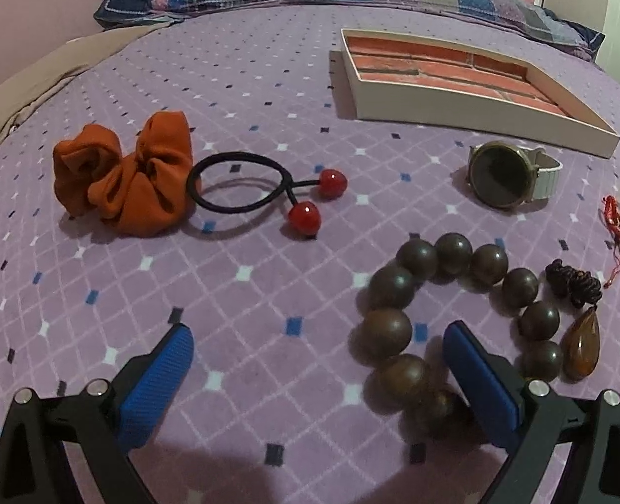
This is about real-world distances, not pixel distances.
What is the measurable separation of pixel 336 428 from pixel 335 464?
0.57 inches

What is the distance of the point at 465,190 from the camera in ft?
0.574

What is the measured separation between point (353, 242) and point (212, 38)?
579 mm

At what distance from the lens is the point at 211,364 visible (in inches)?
4.37

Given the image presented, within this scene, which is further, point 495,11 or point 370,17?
point 495,11

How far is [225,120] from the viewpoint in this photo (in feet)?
0.752

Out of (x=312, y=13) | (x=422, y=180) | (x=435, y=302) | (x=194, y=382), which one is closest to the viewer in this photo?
(x=194, y=382)

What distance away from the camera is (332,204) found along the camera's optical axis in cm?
16.3

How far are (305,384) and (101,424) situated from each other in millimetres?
73

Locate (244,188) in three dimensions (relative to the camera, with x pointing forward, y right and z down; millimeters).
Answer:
(174, -38, -37)

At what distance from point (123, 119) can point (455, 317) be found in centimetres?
32.9

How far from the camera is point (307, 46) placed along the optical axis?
39.8 centimetres

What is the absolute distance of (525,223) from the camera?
15.6 cm

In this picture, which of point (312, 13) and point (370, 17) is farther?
point (312, 13)

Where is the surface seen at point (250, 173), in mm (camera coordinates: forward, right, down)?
(182, -37, -48)

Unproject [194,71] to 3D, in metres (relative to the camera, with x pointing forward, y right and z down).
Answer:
(0.335, -0.156, -0.236)

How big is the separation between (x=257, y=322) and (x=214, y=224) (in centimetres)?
6.2

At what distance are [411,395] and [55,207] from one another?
247 mm

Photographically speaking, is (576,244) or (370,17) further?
(370,17)

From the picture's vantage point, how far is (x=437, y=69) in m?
0.333

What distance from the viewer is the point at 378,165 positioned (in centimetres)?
18.7

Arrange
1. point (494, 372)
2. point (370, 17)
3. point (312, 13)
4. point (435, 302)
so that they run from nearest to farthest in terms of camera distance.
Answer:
point (494, 372) → point (435, 302) → point (370, 17) → point (312, 13)

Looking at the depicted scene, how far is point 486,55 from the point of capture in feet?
1.146
